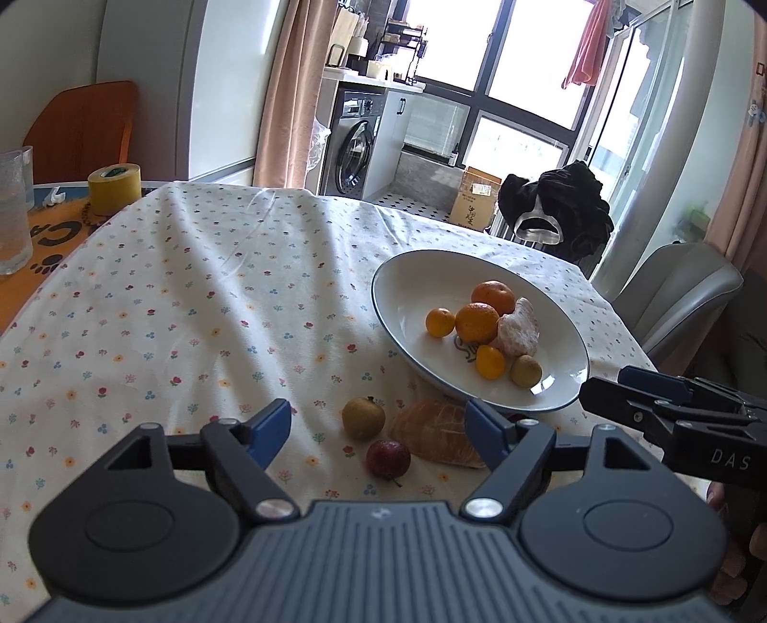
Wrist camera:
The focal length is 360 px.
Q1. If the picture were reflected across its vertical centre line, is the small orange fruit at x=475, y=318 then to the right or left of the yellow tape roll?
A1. Left.

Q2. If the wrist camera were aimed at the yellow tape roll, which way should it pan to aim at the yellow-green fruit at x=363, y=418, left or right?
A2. Right.

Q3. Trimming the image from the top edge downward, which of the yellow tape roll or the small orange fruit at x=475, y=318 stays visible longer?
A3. The small orange fruit.

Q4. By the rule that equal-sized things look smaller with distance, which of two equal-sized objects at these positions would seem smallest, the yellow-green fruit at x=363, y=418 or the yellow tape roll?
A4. The yellow tape roll.

